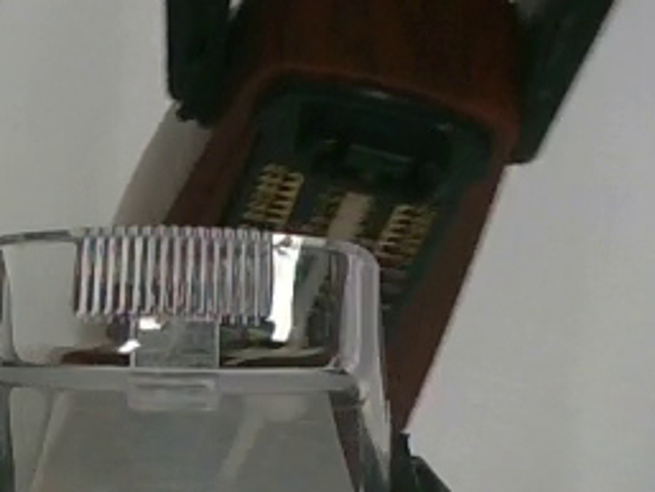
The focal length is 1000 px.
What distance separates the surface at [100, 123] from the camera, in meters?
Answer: roughly 0.354 meters
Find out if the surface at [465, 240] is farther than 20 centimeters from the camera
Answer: no
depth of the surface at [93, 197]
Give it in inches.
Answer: roughly 13.4 inches
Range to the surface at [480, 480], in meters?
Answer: roughly 0.329 meters
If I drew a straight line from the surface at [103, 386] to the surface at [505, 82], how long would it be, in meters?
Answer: roughly 0.071 meters
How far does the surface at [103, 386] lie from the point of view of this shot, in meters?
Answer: roughly 0.110 meters
